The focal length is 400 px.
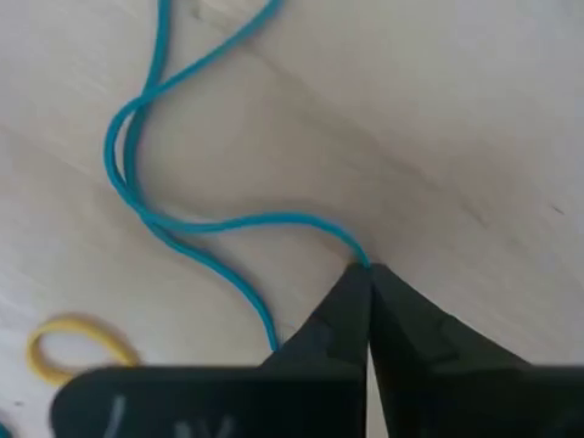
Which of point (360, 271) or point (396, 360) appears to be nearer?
point (396, 360)

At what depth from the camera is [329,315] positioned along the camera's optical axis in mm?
71

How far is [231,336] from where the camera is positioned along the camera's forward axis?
106 millimetres

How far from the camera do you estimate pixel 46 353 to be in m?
0.109

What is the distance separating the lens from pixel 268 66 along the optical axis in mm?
81

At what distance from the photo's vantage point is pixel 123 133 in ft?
0.285

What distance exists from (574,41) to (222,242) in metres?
0.088

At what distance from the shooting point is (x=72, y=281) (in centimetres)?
10.0

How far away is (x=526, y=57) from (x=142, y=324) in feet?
0.360

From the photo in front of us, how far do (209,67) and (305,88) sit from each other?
0.065 ft

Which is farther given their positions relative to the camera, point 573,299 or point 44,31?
point 573,299

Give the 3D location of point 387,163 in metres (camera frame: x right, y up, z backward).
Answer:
(0.022, 0.012, -0.088)

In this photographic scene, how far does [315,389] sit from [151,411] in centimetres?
1.5

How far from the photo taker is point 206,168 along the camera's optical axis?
0.292 feet

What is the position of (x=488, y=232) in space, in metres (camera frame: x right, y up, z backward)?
(0.048, -0.003, -0.094)

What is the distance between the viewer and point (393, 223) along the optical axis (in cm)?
9.3
